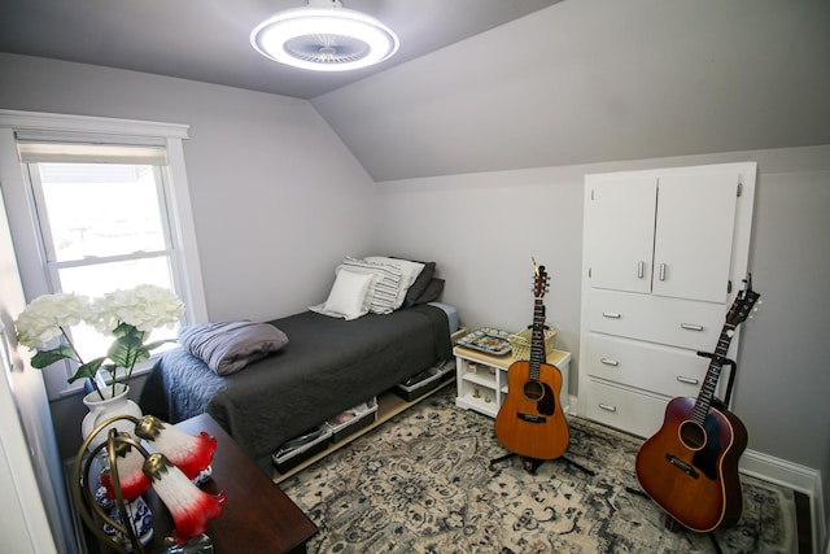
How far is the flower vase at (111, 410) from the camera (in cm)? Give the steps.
Opposite edges: (81, 431), (142, 414)
Real size ~ 19.1 cm
Size in pixels = sqrt((142 - 81)**2 + (431 - 414)**2) = 63 px
Focal length ~ 390 px
Depth = focal length * real size / size in pixels = 390 * 19.1 / 63 = 118.2 cm
